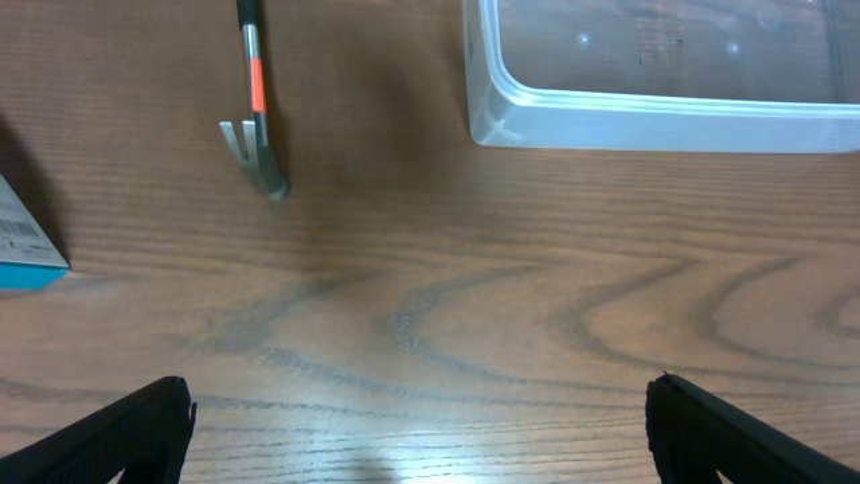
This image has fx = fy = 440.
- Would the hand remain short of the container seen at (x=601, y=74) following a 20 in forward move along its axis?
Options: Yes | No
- No
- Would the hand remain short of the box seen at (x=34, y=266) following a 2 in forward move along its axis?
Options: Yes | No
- Yes
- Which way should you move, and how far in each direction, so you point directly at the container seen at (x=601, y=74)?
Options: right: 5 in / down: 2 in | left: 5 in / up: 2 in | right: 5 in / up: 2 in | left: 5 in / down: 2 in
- right: 5 in / up: 2 in
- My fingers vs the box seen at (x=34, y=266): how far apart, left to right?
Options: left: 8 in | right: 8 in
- left: 8 in
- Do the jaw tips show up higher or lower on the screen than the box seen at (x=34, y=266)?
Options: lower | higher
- lower
